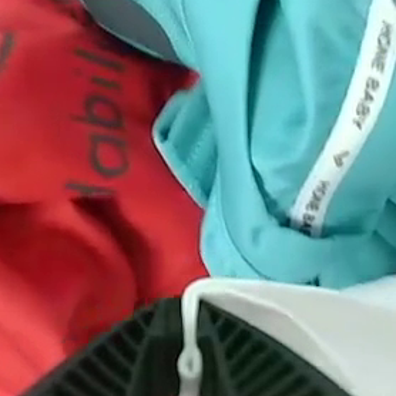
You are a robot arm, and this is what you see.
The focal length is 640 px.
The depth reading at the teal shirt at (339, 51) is 6.2 inches.
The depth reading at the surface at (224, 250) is 7.6 inches.
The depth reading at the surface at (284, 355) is 4.3 inches.
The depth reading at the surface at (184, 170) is 7.5 inches.
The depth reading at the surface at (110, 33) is 8.0 inches.
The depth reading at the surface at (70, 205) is 7.5 inches.
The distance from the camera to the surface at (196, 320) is 5.0 inches.
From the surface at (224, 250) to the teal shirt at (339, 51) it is 2.7 inches.
